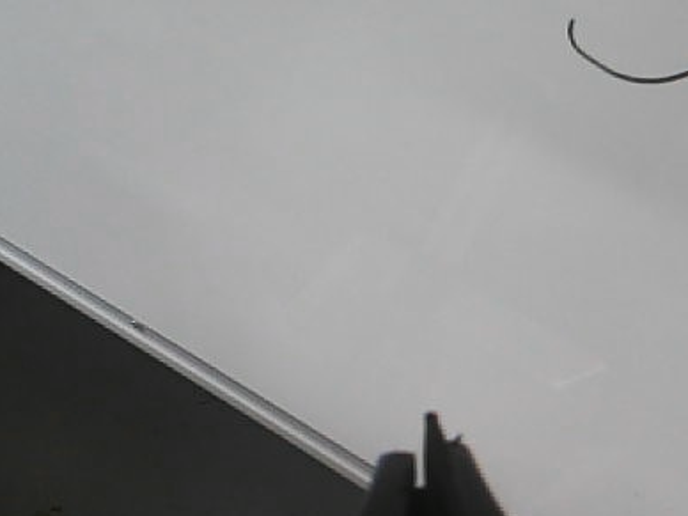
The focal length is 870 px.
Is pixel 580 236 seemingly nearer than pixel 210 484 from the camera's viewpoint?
Yes

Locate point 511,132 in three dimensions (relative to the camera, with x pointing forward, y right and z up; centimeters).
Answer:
(39.0, 7.5, 5.7)

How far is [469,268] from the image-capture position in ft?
1.395

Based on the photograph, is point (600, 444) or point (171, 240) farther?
point (171, 240)

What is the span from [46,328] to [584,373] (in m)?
1.106

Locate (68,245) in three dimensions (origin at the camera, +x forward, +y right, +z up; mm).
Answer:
(567, -172, 8)

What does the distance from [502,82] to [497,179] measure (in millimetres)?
45

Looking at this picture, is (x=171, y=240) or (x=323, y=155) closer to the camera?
(x=323, y=155)

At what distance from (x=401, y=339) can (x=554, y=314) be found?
0.088 metres

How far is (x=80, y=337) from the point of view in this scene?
1.355 metres

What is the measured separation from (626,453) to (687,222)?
0.402 ft

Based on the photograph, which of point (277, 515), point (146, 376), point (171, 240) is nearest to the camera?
point (171, 240)

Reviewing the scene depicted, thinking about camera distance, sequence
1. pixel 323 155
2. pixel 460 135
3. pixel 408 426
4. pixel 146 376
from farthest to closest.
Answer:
1. pixel 146 376
2. pixel 408 426
3. pixel 323 155
4. pixel 460 135

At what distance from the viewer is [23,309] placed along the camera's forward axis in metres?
1.382

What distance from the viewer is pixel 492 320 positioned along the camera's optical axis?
0.429m

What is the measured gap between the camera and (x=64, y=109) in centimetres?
52.3

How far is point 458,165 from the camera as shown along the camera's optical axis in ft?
1.341

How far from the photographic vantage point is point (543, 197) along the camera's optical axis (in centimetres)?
39.2

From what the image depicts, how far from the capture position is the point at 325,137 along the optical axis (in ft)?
1.446

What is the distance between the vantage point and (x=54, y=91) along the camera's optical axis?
52.2 centimetres

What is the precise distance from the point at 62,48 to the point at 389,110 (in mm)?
203

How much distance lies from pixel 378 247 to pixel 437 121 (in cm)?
7.6

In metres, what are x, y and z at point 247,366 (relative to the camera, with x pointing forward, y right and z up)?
(0.527, -0.057, -0.065)
